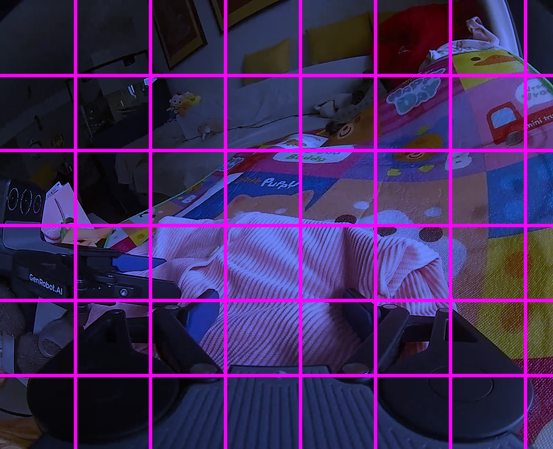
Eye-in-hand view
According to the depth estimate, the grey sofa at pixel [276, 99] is 136 cm from the camera.
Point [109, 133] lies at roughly 186 cm from the camera.
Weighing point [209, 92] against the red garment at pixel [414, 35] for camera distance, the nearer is the red garment at pixel [414, 35].
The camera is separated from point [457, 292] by 13 cm.
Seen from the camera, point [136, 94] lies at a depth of 215 cm.
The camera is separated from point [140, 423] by 3 cm.
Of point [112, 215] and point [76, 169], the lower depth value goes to point [112, 215].
